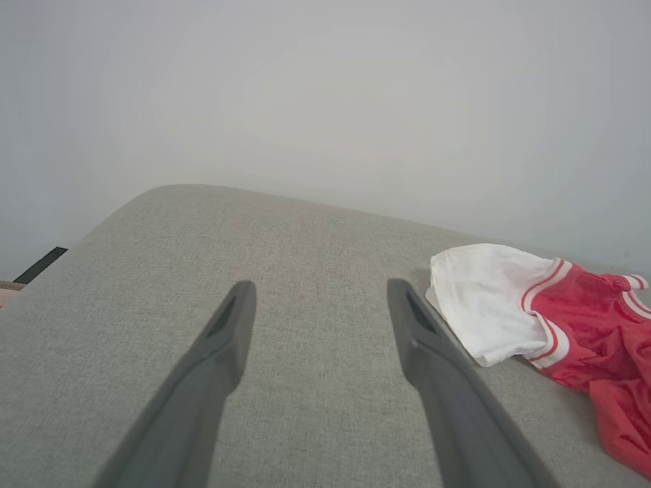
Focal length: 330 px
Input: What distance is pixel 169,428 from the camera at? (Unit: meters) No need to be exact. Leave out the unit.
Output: 0.06
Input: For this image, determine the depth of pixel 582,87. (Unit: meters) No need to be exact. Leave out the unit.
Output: 0.52
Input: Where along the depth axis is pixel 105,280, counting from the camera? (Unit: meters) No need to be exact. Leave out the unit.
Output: 0.30
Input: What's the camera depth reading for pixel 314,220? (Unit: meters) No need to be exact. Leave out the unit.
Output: 0.44
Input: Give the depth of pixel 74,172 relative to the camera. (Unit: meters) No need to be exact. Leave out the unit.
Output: 0.67
